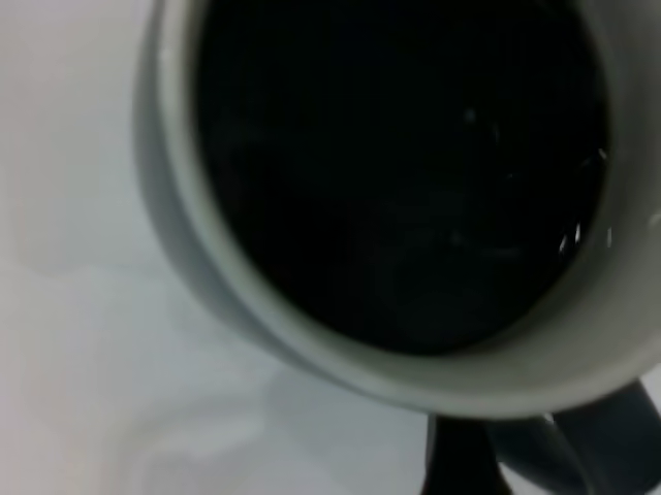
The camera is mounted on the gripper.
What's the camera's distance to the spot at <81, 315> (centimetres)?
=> about 17 centimetres
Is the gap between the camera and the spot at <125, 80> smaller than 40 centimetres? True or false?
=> true
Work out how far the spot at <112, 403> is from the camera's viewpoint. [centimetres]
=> about 18 centimetres
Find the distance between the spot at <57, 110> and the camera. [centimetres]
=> about 17 centimetres
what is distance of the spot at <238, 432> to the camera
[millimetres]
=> about 185 millimetres
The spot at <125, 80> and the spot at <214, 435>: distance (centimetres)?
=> about 10 centimetres
